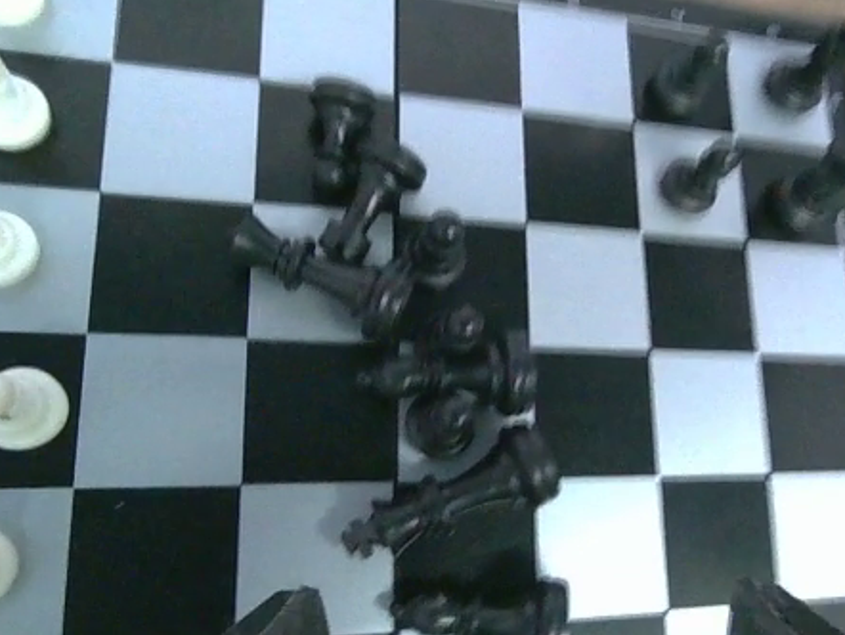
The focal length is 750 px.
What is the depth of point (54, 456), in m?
0.148
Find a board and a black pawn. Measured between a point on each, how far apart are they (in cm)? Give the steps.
Board: at (715, 414), depth: about 19.3 cm
Black pawn: at (691, 180), depth: about 19.4 cm
Difference across the image: about 6.1 cm
Depth difference = 19.4 - 19.3 = 0.1 cm
Distance = sqrt(difference across the image^2 + depth difference^2) = sqrt(6.1^2 + 0.1^2) = 6.1 cm
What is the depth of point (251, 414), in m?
0.161
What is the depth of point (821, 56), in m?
0.201
